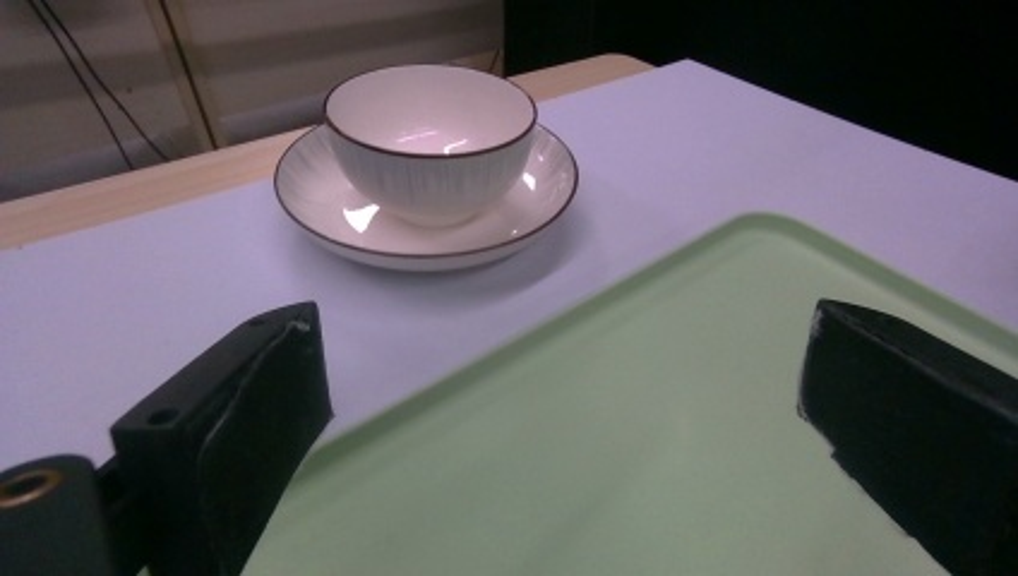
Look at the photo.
Compared with the green tray at pixel (x=613, y=452), is the shallow white plate at pixel (x=327, y=207) on the right or the left in the picture?
=> left
Versus the green tray at pixel (x=613, y=452), is the white bowl at pixel (x=428, y=123) further right or further left in the image?
=> left
From this view, does the white bowl at pixel (x=428, y=123) appear narrower than 0.04 m? True or false?
=> false
Taking the white bowl at pixel (x=428, y=123) as the reference, is the green tray at pixel (x=613, y=452) farther or closer from the camera's point of view?
=> closer
